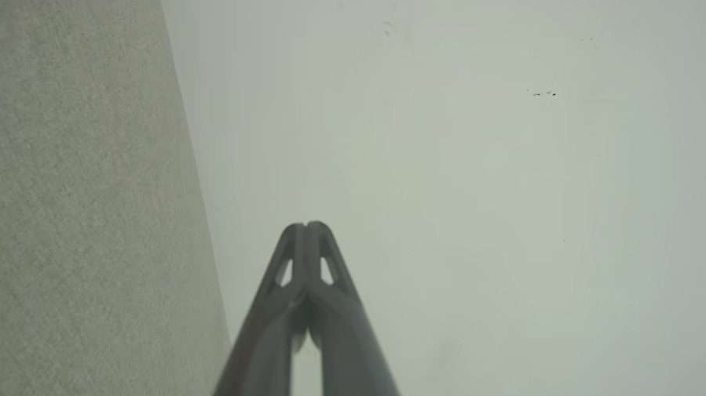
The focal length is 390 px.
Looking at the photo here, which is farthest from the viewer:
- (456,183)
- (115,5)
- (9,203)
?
(456,183)

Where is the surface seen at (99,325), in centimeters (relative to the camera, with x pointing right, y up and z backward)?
(-15.5, -7.8, -21.9)

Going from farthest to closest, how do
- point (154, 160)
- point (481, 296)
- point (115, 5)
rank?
point (481, 296) → point (154, 160) → point (115, 5)

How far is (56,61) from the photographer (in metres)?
0.19

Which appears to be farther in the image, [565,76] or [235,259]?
[235,259]

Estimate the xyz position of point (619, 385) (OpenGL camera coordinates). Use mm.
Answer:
(635, -449, -931)

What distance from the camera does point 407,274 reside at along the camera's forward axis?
32.28 inches

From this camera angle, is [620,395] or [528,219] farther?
[620,395]

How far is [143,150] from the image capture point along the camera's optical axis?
0.922 ft

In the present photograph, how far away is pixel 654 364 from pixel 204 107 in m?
1.12

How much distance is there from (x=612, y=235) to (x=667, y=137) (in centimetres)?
21.0

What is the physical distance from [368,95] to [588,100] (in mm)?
353

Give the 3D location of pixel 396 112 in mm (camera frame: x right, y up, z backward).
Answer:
(68, 138, -631)

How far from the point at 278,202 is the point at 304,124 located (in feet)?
0.53

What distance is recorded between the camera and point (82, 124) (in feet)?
0.68

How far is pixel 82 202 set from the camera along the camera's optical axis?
0.677ft

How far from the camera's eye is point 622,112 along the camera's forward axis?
0.65 meters

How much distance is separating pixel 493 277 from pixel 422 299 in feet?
0.52

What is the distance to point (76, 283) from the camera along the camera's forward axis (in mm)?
200

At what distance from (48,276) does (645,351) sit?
44.48 inches

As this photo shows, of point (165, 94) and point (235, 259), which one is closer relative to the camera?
point (165, 94)

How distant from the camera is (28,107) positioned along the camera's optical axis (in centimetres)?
16.7

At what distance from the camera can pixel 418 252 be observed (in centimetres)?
78.9
